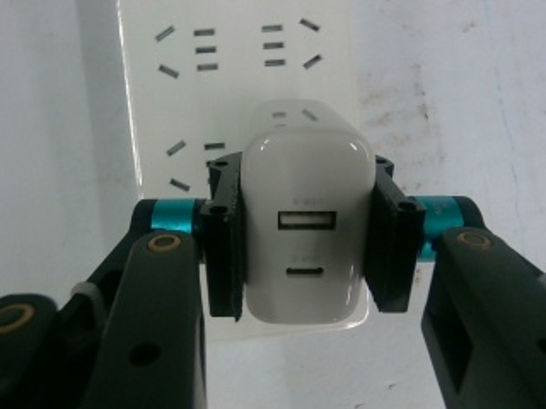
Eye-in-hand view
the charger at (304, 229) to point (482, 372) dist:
4.7 centimetres.
